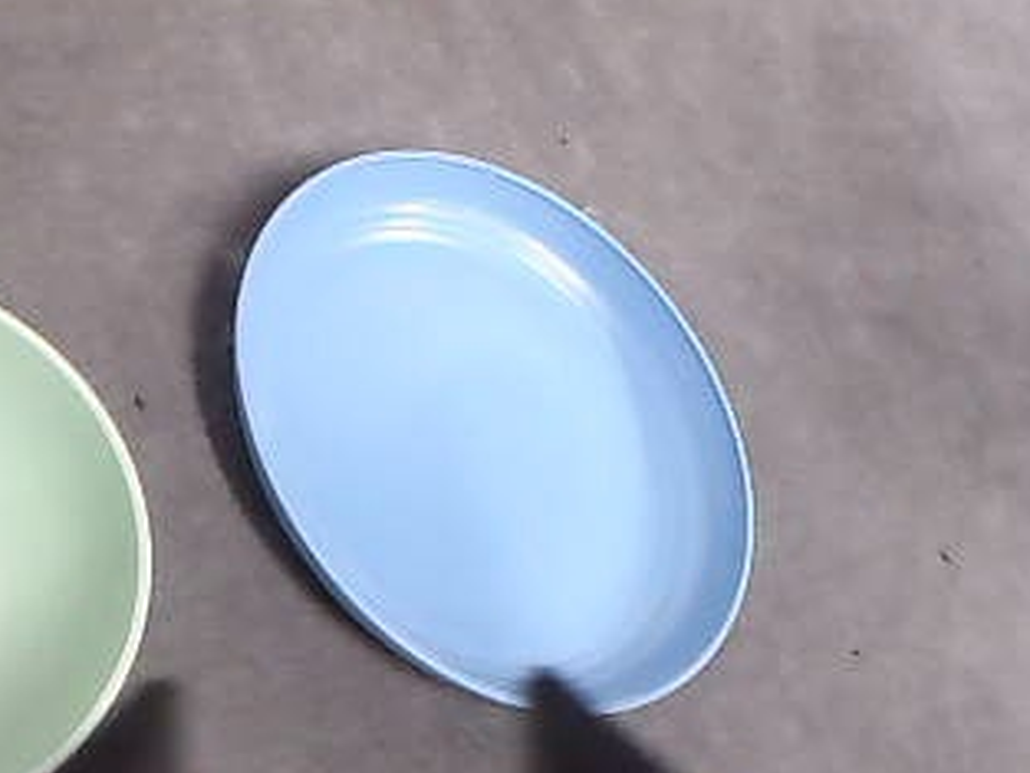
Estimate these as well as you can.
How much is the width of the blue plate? Roughly 0.197 meters.
